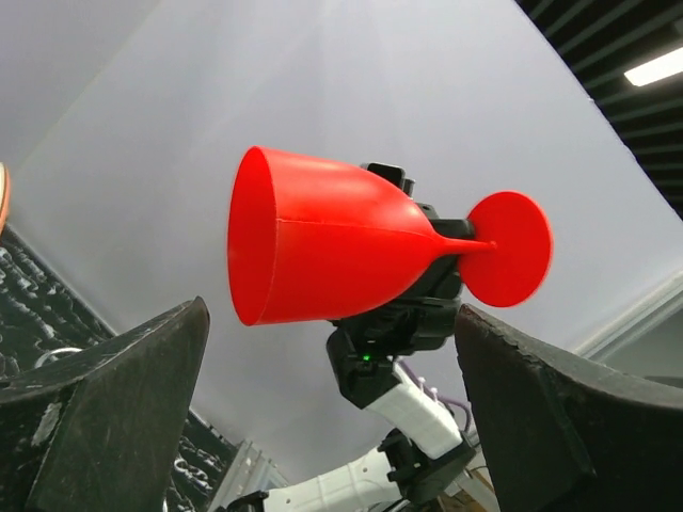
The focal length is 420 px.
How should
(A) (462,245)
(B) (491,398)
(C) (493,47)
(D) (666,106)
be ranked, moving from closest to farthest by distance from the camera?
(B) (491,398), (A) (462,245), (C) (493,47), (D) (666,106)

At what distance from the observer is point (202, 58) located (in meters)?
0.769

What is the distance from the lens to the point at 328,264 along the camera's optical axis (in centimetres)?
17.5

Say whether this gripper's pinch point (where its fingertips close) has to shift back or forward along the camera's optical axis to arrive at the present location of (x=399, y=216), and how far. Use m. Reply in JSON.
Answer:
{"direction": "forward", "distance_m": 0.053}

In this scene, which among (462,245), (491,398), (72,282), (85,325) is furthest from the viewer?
(72,282)

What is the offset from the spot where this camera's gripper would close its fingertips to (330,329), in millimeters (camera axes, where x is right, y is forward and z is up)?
(-5, 689, -121)

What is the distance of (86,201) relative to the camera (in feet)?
2.801

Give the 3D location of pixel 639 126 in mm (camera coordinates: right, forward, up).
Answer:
(2135, 2881, 926)

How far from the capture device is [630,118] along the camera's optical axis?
9.563 ft

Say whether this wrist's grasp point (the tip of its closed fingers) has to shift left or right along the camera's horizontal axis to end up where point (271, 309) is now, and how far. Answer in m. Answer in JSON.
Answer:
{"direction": "left", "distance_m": 0.025}

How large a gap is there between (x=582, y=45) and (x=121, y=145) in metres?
3.092

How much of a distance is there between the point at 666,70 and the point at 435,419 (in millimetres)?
2736

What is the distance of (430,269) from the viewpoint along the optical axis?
311 millimetres

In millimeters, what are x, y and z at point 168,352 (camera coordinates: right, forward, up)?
(-45, 114, -26)

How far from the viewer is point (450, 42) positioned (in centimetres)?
69.9

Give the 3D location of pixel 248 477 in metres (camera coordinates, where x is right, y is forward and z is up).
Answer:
(-0.172, 0.834, -0.439)

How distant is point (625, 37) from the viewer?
237.6 centimetres

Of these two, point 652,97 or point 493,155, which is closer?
point 493,155

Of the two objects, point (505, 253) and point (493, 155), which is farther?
point (493, 155)

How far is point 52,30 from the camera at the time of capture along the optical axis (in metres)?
0.683

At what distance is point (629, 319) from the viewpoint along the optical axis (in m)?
0.776

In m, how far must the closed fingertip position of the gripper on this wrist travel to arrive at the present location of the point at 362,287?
0.046

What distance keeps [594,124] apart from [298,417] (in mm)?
795

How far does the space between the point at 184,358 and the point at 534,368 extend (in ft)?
0.312

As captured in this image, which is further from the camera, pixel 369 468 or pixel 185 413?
pixel 369 468

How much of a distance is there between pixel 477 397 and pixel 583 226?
29.90 inches

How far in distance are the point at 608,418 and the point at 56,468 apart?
9.0 centimetres
